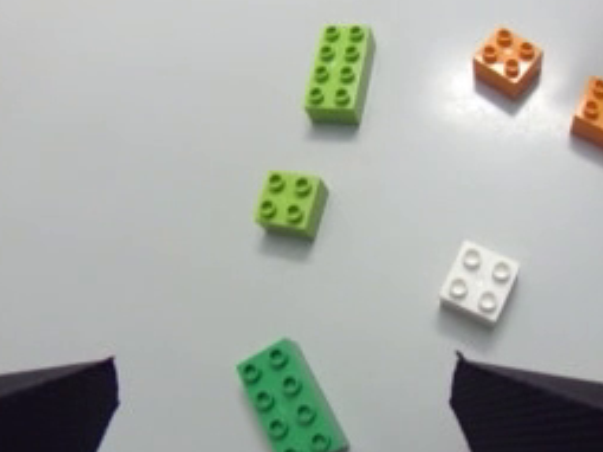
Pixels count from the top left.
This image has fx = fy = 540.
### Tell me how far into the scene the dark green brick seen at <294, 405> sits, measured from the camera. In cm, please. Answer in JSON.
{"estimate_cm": 25.5}

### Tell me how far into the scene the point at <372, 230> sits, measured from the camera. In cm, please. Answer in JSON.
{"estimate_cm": 29.5}

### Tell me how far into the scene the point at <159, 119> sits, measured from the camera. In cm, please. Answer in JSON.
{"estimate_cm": 37.2}

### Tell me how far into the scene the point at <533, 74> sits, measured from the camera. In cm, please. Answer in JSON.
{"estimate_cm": 29.0}

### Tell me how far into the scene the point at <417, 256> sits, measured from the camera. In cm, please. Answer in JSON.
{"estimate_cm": 28.2}

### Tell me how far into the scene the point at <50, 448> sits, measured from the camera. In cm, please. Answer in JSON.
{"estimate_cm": 7.8}

